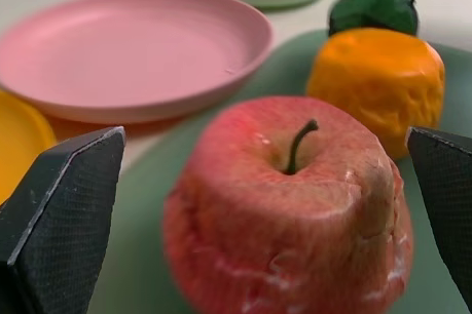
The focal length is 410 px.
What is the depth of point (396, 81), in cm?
17.7
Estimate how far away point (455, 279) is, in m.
0.081
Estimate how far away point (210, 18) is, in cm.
35.1
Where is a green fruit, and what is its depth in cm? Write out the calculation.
Pixel: (376, 4)
Endpoints: (331, 8), (414, 8)
Size in pixels = 414 - 331 = 83 px
Actual size: about 5.0 cm
Depth = focal length * actual size / size in pixels = 410 * 5.0 / 83 = 24.7 cm
